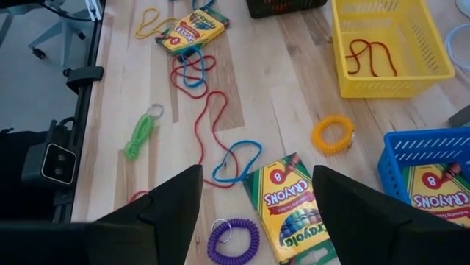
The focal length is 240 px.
Right or left: which way to slide the gripper toward the blue basket at 424,146?
Answer:
right
In which direction and by how much should the end effector translate sideways to align with the yellow-and-green crayon box at 277,184?
Answer:
right by 0.038 m
What's the remaining forward stroke to the blue basket at 424,146?
Answer:
approximately 0.128 m
